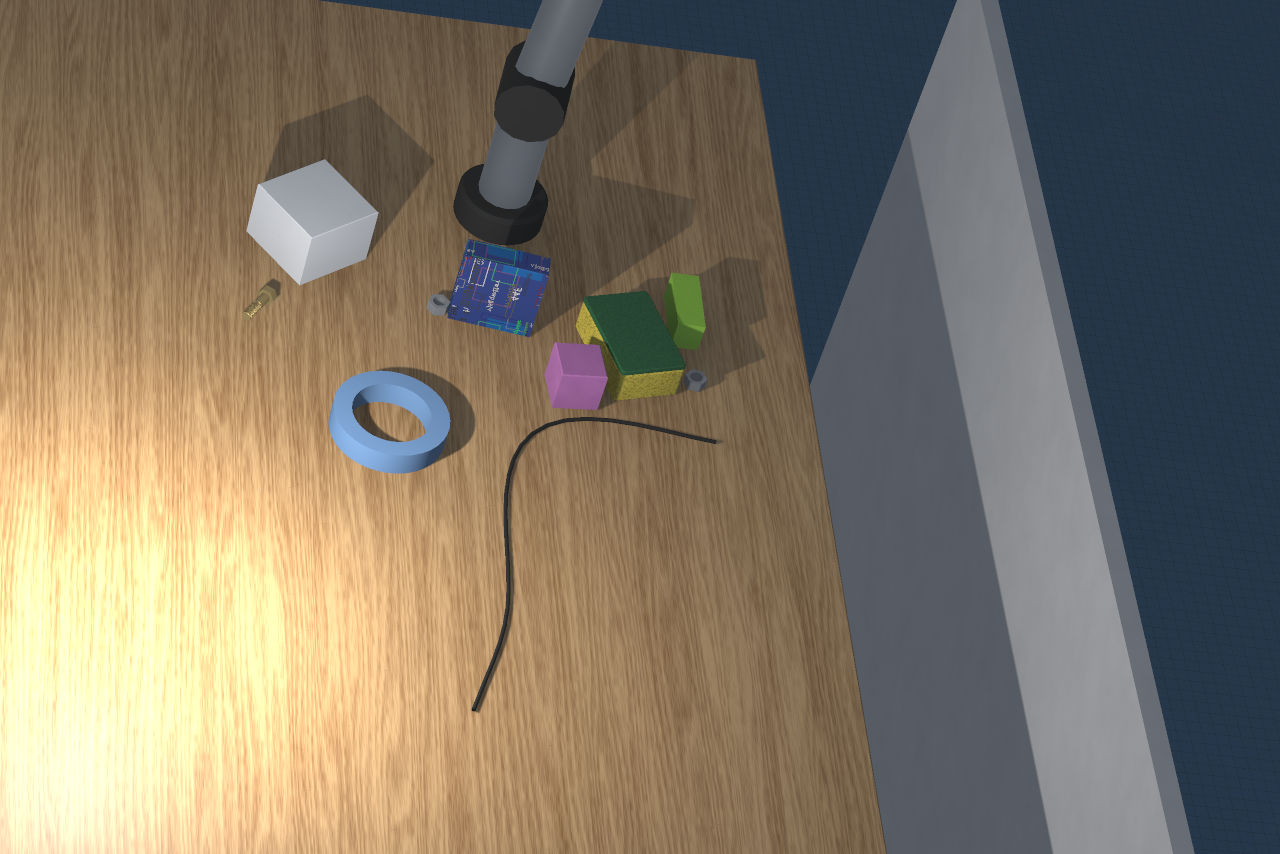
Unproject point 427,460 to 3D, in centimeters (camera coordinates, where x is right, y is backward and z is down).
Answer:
(-19.8, -397.8, 3.1)

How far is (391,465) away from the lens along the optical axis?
3.962 meters

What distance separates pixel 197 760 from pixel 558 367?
610 millimetres

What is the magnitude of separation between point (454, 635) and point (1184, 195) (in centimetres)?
210.1

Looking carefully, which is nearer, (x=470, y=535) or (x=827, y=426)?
(x=470, y=535)

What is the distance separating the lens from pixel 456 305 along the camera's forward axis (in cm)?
412.6

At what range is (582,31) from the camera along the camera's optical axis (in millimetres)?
4070

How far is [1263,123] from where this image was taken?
229.81 inches

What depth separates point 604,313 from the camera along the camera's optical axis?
13.575 feet

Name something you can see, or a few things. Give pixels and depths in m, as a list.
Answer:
- nut (697,377): 4.160 m

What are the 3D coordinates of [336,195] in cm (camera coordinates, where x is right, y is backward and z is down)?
(-29.3, -412.9, -22.4)

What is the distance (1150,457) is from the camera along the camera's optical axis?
208.26 inches

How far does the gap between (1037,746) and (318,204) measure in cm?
86.0

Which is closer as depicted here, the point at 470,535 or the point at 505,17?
the point at 470,535

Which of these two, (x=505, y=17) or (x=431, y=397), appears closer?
(x=431, y=397)

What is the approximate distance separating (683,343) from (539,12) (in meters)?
0.359

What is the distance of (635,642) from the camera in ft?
12.770

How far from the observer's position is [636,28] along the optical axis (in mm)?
5645
